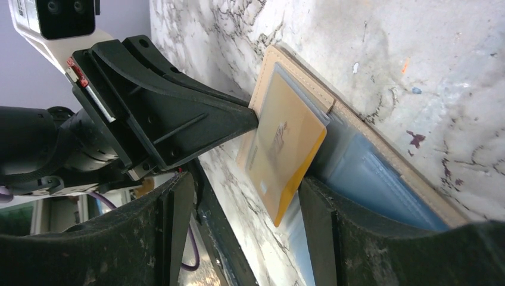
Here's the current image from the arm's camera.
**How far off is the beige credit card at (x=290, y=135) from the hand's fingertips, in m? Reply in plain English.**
The Euclidean distance from the gripper fingertips to the beige credit card at (x=290, y=135) is 0.035 meters.

